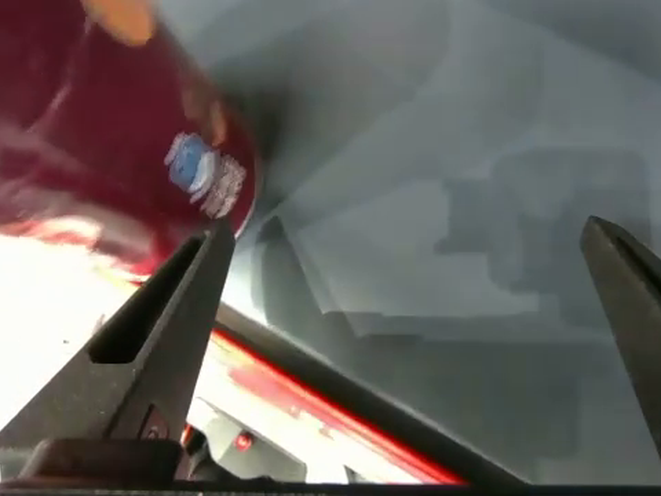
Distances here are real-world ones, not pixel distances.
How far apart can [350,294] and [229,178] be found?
51 mm

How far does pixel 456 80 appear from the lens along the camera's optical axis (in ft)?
0.515

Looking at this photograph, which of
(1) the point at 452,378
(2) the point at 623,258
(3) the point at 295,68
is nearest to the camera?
(2) the point at 623,258

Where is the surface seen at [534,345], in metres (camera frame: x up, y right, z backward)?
(-0.030, 0.063, -0.135)

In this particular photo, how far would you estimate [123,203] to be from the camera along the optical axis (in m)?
0.110

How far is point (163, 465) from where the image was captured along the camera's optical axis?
70 millimetres

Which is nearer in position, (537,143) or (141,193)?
(141,193)

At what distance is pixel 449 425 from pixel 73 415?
0.100 metres

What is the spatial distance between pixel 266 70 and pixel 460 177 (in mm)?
79

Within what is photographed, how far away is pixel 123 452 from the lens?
69 mm

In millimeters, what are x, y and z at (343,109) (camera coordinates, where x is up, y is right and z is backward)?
(48, 5, -159)

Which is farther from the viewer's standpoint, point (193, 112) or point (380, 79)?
point (380, 79)

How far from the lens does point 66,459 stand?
0.218ft

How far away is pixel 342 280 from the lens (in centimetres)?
14.6

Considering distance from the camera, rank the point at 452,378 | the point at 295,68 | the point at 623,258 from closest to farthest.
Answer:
the point at 623,258 → the point at 452,378 → the point at 295,68

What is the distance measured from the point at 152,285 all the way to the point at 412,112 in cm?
10.3

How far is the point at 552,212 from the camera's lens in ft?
0.470

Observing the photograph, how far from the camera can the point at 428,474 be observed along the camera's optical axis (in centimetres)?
13.3

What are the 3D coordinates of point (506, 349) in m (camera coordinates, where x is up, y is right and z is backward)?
(-0.031, 0.054, -0.136)

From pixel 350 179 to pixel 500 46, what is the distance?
2.90 inches

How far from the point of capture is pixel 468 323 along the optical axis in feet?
0.455

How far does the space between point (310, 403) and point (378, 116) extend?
0.321 feet
